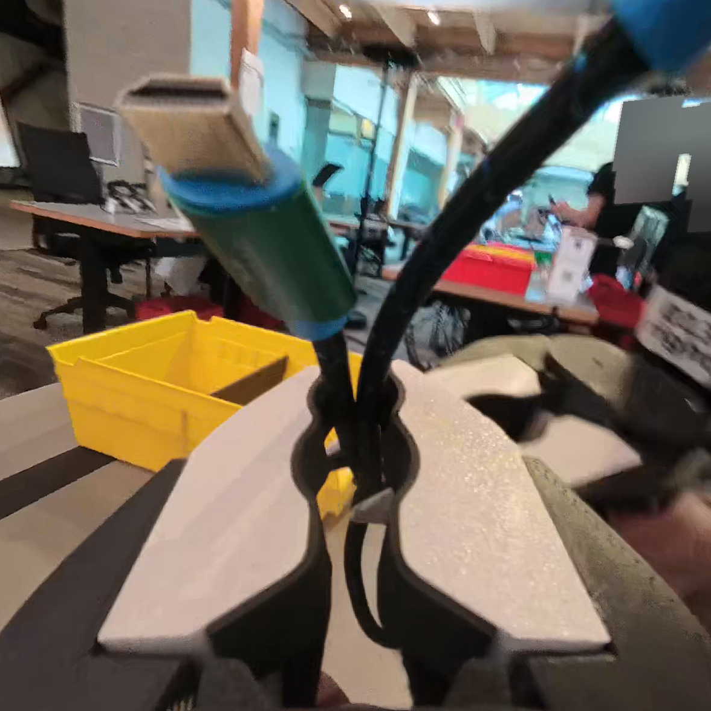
1. which one closer to camera, the surface at (623, 631) or the surface at (688, 326)?
The surface at (623, 631).
2. Range to the surface at (449, 652)?
About 6.3 cm.
3. I want to know how far the surface at (370, 443) is from the camera.
About 12.1 cm.
4. Which has the larger distance to the camera, the surface at (196, 665) or the surface at (396, 361)?
The surface at (396, 361).
5. Does the surface at (477, 540) lie beyond 3 cm of the camera?
Yes.
6. If I drew a straight line from the surface at (477, 540) to the surface at (688, 326), how long would it be?
About 17.4 cm.
